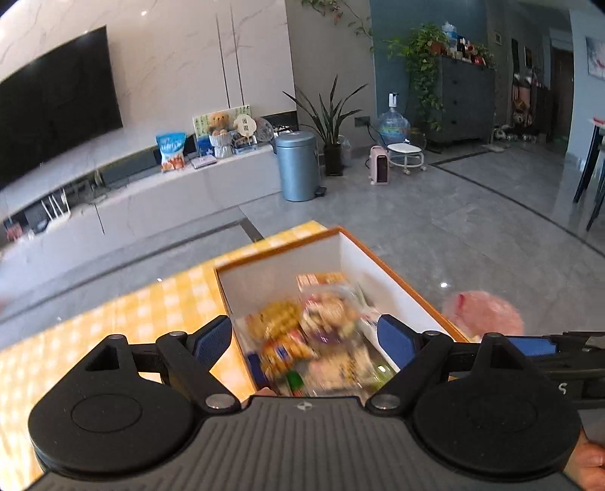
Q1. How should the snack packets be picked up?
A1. Grip one packet gently by its wrapper so the contents aren't crushed.

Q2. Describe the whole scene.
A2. A black gripper with blue pads is in front of an open box of wrapped food on a yellow checked cloth. Behind it is a room with a grey tiled floor, a wall-mounted TV, a long low ledge, a bin and some plants.

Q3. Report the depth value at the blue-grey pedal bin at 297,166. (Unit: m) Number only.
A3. 1.6

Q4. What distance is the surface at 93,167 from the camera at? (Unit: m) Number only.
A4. 1.4

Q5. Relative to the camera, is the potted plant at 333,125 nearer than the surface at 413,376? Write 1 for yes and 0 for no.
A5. 0

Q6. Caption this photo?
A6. A gripper reaches toward an open box of packaged snacks in a living room.

